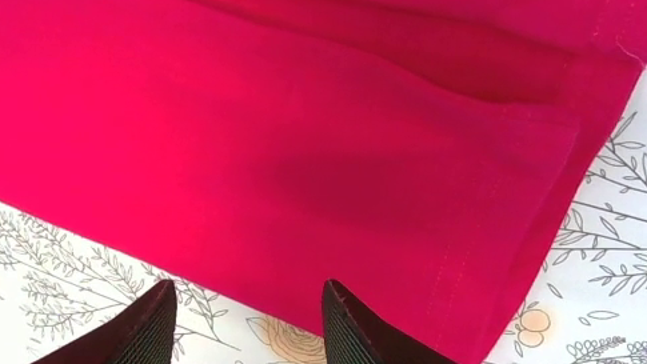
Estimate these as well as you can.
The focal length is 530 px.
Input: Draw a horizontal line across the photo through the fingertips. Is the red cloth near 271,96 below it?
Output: No.
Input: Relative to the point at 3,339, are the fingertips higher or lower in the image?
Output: Higher.
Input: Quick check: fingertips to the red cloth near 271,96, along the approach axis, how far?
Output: Approximately 0.081 m.
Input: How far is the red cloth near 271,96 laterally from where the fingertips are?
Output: Right 0.008 m.
